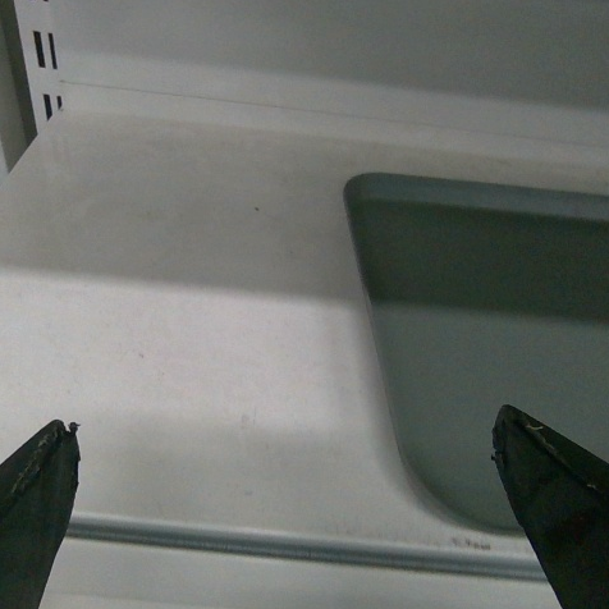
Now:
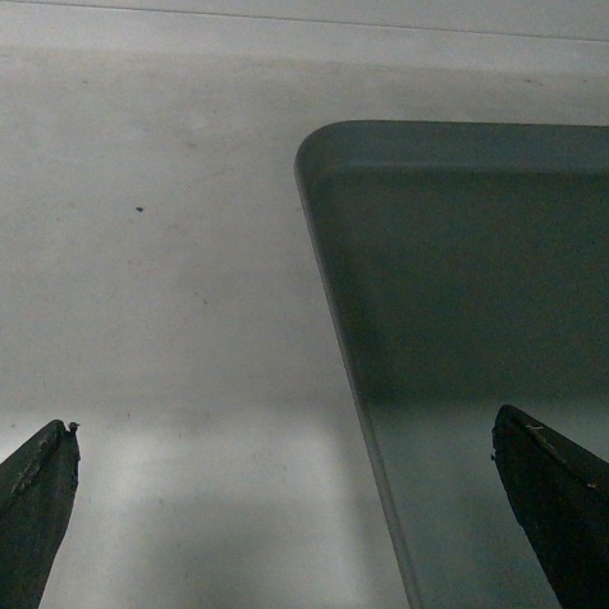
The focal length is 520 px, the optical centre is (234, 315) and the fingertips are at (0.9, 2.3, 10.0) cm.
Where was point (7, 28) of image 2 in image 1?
[178, 111]
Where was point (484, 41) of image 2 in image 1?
[475, 136]
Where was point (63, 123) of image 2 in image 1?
[213, 163]
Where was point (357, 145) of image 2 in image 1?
[379, 186]
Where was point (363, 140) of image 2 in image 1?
[383, 183]
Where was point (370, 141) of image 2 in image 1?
[387, 184]
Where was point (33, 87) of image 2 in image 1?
[195, 143]
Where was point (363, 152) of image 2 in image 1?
[383, 190]
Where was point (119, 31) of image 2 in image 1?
[243, 116]
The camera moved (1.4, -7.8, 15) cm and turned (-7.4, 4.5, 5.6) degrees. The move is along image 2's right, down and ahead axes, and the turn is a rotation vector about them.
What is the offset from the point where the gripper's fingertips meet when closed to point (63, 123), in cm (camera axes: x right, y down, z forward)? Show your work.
In image 1: (213, 163)
Lens distortion: small
Corrected for the turn = (213, 163) rotated by (7.4, -4.5, -5.6) degrees = (151, 90)
Disparity in x = 151 - 63 = 88 px
Pixels from centre = 151 - 234 = -83 px
Depth = (focal length × move right - pixels from centre × move ahead) / disparity = (520 × 1.4 - (-83) × 15) / 88 = (728 - (-1245)) / 88 = 1973 / 88 = 22.4 cm
Right of the camera = (x - centre x) × depth / focal length = (63 - 234) × 22.4 / 520 = -7.4 cm
Down from the camera = (y - centre y) × depth / focal length = (123 - 315) × 22.4 / 520 = -8.3 cm
From the fingertips = (right, down, depth) - fingertips = (-7.4, -8.3, 22.4) - (0.9, 2.3, 10.0) = (-8.3, -10.6, 12.4) cm
Would the fingertips close on that exact spot? no
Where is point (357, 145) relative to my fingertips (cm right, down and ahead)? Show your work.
In image 1: (379, 186)
Lens distortion: small
Corrected for the turn = (379, 186) rotated by (7.4, -4.5, -5.6) degrees = (324, 103)
Disparity in y = 103 - 145 = -42 px
Pixels from centre = 103 - 315 = -212 px
Depth = (focal length × move down - pixels from centre × move ahead) / disparity = (520 × (-7.8) - (-212) × 15) / (-42) = (-4056 - (-3180)) / (-42) = -876 / (-42) = 20.9 cm
Right of the camera = (x - centre x) × depth / focal length = (357 - 234) × 20.9 / 520 = 4.9 cm
Down from the camera = (y - centre y) × depth / focal length = (145 - 315) × 20.9 / 520 = -6.8 cm
From the fingertips = (right, down, depth) - fingertips = (4.9, -6.8, 20.9) - (0.9, 2.3, 10.0) = (4.0, -9.1, 10.9) cm
Would the fingertips close on that exact spot? no
